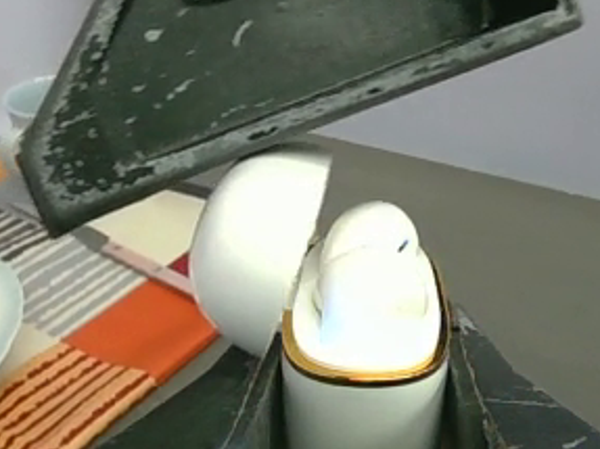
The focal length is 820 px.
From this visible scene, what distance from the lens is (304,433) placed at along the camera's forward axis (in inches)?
4.24

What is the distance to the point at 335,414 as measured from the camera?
104mm

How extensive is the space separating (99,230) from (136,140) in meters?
0.572

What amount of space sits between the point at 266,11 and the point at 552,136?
28.17 inches

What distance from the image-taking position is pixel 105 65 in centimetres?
11.4

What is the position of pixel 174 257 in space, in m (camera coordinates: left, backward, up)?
(0.095, -0.636, -0.026)

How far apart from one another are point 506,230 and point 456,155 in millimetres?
174

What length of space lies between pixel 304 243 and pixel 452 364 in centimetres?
2.6

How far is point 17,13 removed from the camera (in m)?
0.845

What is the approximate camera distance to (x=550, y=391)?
52.0cm

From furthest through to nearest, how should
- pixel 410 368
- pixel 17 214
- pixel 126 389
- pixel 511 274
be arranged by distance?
pixel 17 214 → pixel 511 274 → pixel 126 389 → pixel 410 368

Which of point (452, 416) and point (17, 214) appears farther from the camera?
point (17, 214)

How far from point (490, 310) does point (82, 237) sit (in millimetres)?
325

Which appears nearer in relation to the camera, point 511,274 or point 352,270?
point 352,270

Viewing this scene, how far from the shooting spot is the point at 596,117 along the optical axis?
0.759 metres

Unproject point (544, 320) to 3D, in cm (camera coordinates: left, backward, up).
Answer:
(-17.7, -58.1, -7.0)

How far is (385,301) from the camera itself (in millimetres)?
107

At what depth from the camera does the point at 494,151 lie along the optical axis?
0.817 meters

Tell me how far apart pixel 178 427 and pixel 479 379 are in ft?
0.129

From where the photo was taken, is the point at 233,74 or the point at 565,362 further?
the point at 565,362

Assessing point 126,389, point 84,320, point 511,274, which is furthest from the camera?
point 511,274

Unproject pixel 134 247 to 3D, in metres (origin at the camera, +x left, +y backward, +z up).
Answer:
(0.128, -0.652, -0.018)

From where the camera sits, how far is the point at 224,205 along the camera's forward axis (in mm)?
113
